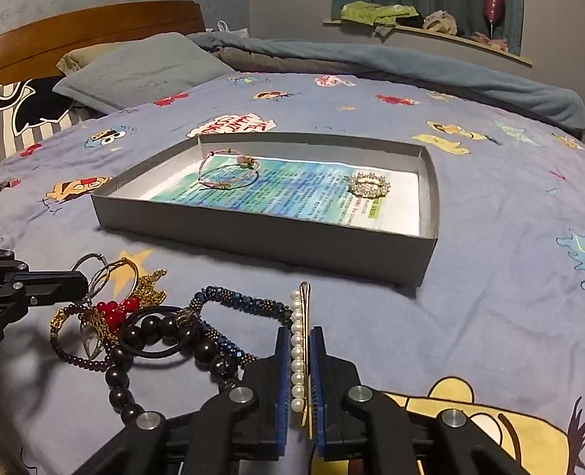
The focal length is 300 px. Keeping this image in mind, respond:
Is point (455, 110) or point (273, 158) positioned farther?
point (455, 110)

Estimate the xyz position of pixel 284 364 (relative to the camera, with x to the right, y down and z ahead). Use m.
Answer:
(-0.003, 0.042, 0.093)

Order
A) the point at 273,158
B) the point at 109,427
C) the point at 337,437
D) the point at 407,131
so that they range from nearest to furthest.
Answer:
1. the point at 337,437
2. the point at 109,427
3. the point at 273,158
4. the point at 407,131

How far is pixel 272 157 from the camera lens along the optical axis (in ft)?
1.183

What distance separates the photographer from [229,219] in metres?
0.187

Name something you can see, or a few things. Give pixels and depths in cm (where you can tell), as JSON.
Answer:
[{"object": "pink bracelet", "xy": [228, 171]}, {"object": "pearl hair clip", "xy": [299, 355], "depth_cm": 11.1}, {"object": "blue cartoon-print cover", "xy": [543, 248], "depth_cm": 19.8}, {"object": "wooden headboard", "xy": [35, 40]}, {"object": "grey tray", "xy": [262, 239], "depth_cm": 18.8}]

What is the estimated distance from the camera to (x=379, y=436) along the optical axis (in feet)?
0.191

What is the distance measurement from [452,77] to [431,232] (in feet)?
3.670

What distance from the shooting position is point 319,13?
73.90 inches

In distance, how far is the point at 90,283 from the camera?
20.0cm

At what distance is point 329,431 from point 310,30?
2598 mm

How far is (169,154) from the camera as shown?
346mm

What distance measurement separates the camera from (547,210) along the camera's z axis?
0.834 feet

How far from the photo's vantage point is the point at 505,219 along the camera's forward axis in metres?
0.237

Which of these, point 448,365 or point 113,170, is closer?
point 448,365

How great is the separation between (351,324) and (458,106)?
0.883 m

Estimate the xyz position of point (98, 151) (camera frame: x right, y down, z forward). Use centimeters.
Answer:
(-39.0, -18.3, 49.2)

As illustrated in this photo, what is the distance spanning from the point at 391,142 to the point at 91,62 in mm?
1169
